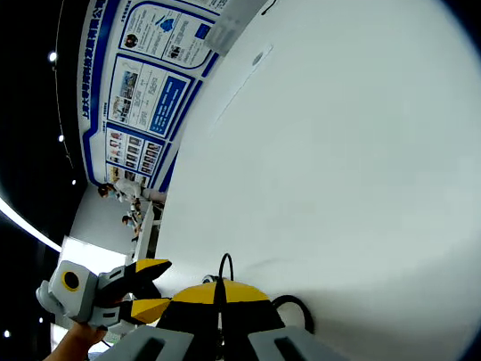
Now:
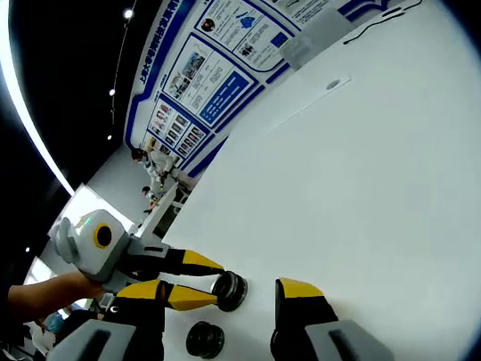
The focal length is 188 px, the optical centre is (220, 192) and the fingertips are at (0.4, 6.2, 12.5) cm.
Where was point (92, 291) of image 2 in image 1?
[91, 335]
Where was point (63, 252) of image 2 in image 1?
[51, 307]
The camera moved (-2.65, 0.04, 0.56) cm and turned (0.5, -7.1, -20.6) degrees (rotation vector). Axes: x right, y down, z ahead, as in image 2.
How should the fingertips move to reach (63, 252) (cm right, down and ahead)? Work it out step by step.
In image 1: (51, 307)
Lens distortion: too large to triangulate
Depth by eye ~ 15.0 cm
Right of the camera ~ -17.7 cm
Down from the camera ~ 6.8 cm
From the fingertips = (right, down, depth) - fingertips = (-17.7, 6.8, 15.0) - (0.4, 6.2, 12.5) = (-18.1, 0.6, 2.5) cm
Between the fingers? no
